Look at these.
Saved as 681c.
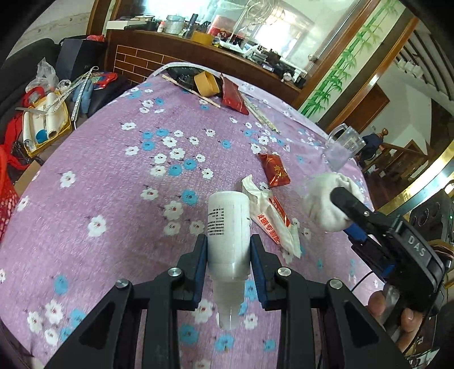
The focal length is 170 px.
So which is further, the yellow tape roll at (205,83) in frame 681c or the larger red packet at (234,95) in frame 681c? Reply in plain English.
Of the yellow tape roll at (205,83) in frame 681c and the larger red packet at (234,95) in frame 681c, the one sitting further away is the larger red packet.
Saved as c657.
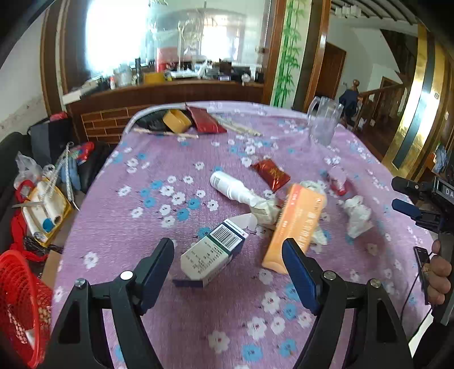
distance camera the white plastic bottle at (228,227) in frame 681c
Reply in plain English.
The camera sees the white plastic bottle at (228,227) in frame 681c at a depth of 108 millimetres.
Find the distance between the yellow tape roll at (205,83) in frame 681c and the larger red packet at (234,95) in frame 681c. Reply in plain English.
From the yellow tape roll at (205,83) in frame 681c to the larger red packet at (234,95) in frame 681c it is 91 millimetres.
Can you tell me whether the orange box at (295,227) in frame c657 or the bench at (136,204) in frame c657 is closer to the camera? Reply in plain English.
Between the orange box at (295,227) in frame c657 and the bench at (136,204) in frame c657, the one closer to the camera is the orange box.
